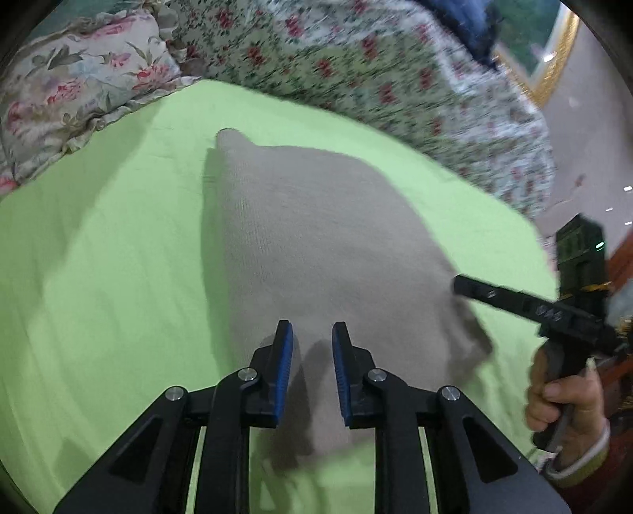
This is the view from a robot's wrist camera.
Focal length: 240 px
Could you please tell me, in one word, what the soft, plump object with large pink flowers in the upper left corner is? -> Pillow
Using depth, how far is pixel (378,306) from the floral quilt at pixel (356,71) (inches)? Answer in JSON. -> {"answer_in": 18}
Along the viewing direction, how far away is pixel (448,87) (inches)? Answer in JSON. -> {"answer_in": 15}
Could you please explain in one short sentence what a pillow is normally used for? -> It is normally used to support the head while resting or sleeping.
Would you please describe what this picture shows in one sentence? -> A black two-jawed gripper points towards a greyish-beige cloth lying on a light green sheet, with floral bedding behind it and a hand holding a black device on the right.
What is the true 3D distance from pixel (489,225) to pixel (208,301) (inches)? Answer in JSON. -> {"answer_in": 24}
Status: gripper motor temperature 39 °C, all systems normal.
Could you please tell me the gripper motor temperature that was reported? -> It is 39 °C.
